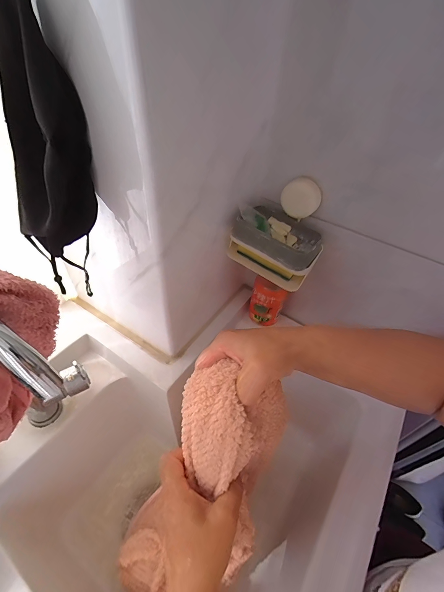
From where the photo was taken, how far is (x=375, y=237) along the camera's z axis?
39.9 cm

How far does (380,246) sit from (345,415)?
0.291 meters

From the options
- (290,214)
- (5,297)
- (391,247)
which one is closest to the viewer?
(5,297)

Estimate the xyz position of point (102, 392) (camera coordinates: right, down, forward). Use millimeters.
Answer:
(-199, 161, 484)

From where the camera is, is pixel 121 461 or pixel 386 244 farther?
pixel 121 461

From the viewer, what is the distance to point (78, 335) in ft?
1.685

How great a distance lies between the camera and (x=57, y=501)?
1.553 ft

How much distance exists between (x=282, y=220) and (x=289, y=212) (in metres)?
0.019

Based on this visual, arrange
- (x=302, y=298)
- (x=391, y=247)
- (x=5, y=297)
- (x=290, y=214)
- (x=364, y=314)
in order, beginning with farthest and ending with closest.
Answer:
(x=302, y=298)
(x=364, y=314)
(x=290, y=214)
(x=391, y=247)
(x=5, y=297)

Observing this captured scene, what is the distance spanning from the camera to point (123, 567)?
1.361ft

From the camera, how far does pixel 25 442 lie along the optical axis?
1.363 feet

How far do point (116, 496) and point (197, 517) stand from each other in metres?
0.350

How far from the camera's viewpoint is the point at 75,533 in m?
0.466

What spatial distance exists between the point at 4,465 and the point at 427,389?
53.4 cm

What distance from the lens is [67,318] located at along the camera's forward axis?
54.1cm

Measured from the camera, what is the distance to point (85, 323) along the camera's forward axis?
532 millimetres

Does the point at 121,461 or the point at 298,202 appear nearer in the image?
the point at 298,202

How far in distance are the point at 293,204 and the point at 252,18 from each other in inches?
9.57

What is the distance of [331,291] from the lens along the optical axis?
50.1cm

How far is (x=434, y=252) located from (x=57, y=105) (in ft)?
1.461

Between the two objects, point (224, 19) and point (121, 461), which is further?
point (121, 461)

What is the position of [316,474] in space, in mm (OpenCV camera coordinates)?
(159, 301, 489)

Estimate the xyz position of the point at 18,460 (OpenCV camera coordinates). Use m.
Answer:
(-0.279, 0.226, 0.398)
